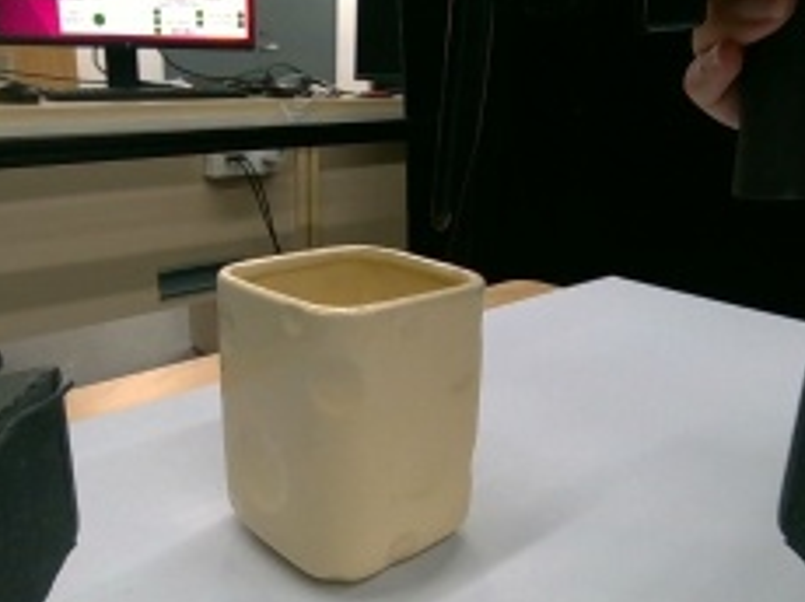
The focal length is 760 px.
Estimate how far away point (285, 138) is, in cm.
134.5
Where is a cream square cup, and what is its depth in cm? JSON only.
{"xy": [351, 320], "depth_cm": 24.1}
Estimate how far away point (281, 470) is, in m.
0.28
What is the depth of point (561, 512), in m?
0.33
